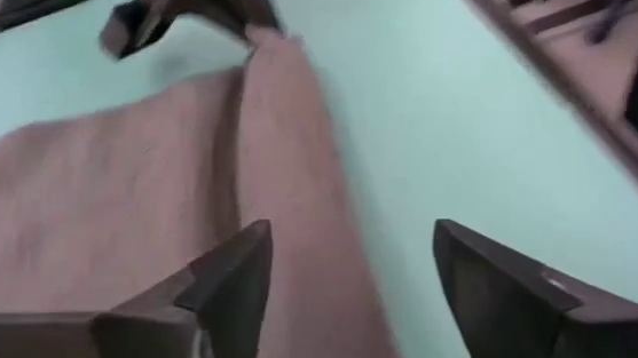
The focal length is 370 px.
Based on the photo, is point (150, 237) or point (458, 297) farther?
point (150, 237)

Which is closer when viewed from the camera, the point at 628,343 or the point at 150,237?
the point at 628,343

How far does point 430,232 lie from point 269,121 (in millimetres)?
101

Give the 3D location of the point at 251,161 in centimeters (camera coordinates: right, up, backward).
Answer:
(-3.4, 0.9, -18.7)

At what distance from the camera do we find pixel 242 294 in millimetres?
78

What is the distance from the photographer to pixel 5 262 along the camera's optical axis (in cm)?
21.6

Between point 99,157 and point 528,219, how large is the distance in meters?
0.259

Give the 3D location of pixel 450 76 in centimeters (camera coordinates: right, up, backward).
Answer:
(8.7, 6.8, -24.4)

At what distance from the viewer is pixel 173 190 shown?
212mm

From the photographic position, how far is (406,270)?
18.1cm

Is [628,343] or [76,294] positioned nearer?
[628,343]

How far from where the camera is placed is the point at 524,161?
199 millimetres

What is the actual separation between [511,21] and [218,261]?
0.275m

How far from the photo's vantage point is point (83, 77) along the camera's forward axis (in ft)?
1.041

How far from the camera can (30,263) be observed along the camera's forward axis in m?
0.212

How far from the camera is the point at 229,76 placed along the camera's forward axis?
0.859 ft

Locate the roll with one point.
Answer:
[291, 193]
